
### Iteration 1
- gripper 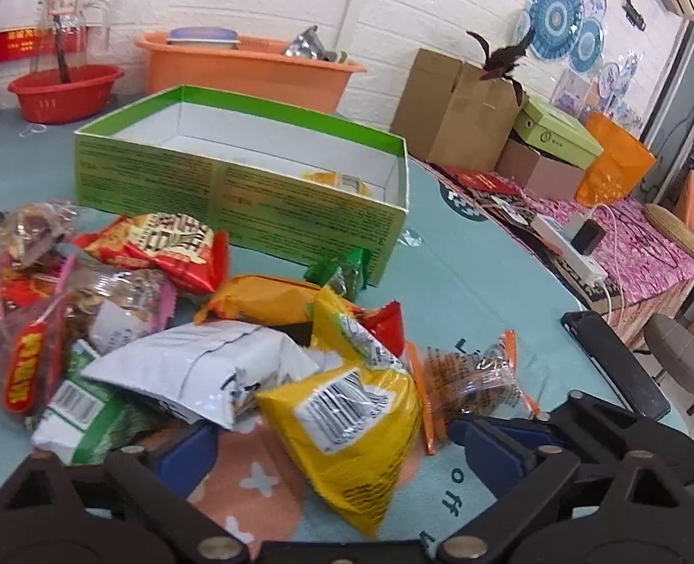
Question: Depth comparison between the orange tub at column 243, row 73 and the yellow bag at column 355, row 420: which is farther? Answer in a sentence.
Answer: I'd go with the orange tub.

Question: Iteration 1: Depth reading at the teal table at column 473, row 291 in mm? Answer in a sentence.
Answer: The camera is 368 mm from the teal table at column 473, row 291.


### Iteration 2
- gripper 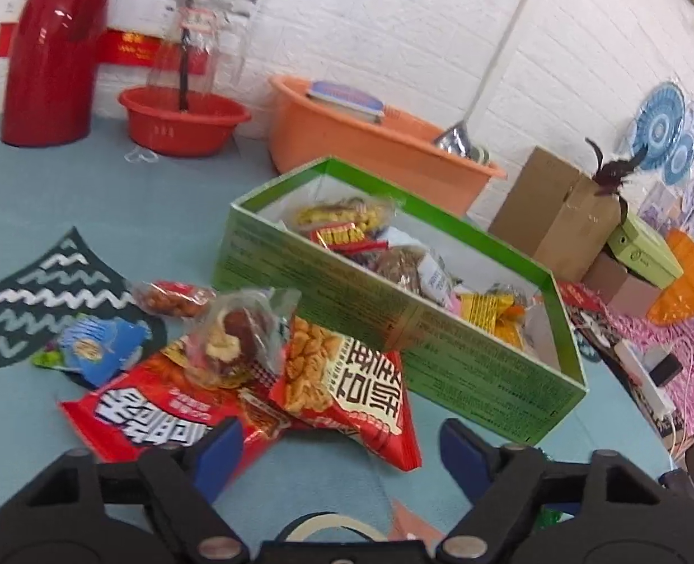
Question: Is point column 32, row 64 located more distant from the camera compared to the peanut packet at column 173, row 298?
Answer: Yes

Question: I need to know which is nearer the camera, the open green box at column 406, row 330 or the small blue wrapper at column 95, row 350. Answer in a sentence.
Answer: I'd say the small blue wrapper.

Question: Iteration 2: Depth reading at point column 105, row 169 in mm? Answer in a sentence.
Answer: It's roughly 400 mm from the lens.

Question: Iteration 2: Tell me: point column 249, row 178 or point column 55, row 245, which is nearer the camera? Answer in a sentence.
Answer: The closer one is point column 55, row 245.

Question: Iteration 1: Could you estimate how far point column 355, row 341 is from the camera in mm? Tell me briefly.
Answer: Somewhere near 183 mm.

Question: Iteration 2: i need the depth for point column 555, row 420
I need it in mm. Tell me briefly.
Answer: Somewhere near 264 mm.

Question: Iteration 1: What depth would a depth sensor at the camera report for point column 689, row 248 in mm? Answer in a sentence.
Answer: The depth is 1364 mm.

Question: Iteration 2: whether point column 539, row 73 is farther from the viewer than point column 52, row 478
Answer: Yes

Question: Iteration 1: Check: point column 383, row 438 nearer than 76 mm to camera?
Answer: No

